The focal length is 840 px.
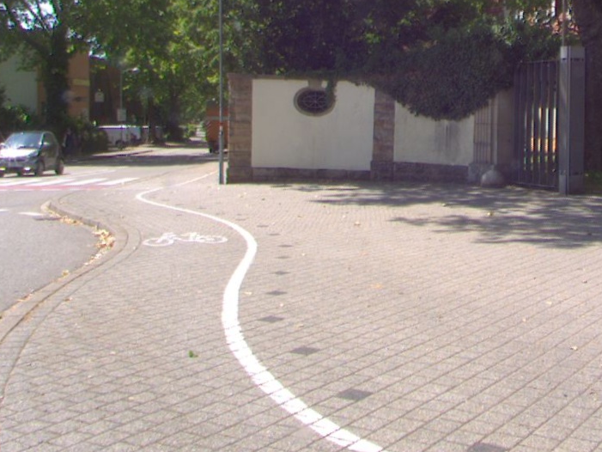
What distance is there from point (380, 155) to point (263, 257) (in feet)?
41.1

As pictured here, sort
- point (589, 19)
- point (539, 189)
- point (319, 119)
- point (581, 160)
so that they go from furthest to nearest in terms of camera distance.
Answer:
point (319, 119) > point (589, 19) > point (539, 189) > point (581, 160)

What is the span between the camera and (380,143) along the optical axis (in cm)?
2182

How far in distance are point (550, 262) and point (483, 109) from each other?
10697 mm

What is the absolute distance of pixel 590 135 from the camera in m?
20.6

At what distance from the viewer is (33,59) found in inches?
2177

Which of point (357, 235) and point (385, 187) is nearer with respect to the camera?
point (357, 235)

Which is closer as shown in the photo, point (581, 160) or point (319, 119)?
point (581, 160)

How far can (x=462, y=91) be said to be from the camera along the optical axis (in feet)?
64.5

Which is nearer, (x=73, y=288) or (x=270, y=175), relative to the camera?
(x=73, y=288)

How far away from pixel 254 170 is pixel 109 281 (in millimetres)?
14501

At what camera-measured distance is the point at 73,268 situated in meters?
9.91

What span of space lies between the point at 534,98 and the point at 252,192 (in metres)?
6.61

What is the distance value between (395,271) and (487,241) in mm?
2750

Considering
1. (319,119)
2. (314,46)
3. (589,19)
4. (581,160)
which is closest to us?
(581,160)

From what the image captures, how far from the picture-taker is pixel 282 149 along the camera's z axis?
22.8 meters

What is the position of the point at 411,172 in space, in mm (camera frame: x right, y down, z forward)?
(2842, -1307, 21339)

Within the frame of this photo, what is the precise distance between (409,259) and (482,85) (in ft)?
34.8

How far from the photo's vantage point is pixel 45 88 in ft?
186

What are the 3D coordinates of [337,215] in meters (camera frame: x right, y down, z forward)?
(0.64, -0.17, 14.22)

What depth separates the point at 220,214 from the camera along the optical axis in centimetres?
1458

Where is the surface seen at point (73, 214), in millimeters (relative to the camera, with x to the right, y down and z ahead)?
(-3823, -232, 15262)

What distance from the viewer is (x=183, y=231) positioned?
12241 millimetres
